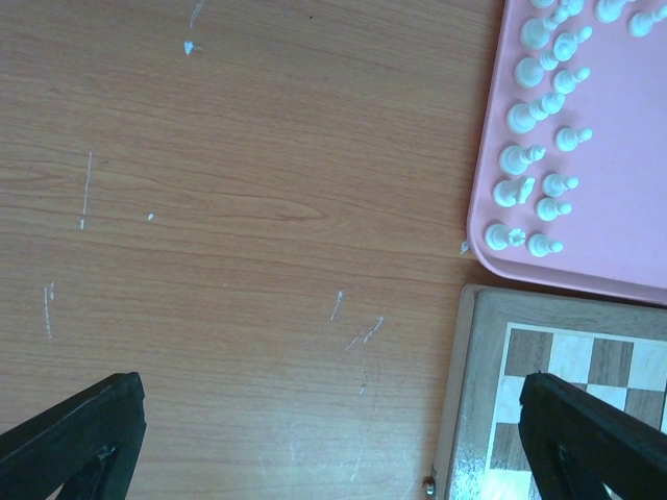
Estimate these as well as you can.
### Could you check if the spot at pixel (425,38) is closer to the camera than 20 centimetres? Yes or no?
No

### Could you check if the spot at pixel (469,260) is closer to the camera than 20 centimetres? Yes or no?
No

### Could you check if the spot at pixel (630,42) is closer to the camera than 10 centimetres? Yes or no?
No

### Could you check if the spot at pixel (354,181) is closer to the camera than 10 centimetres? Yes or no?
No

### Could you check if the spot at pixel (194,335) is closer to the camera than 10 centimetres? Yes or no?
No

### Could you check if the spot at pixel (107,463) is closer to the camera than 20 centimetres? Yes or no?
Yes

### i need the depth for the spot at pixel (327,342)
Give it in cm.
26.9

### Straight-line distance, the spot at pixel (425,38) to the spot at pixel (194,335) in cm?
24.7

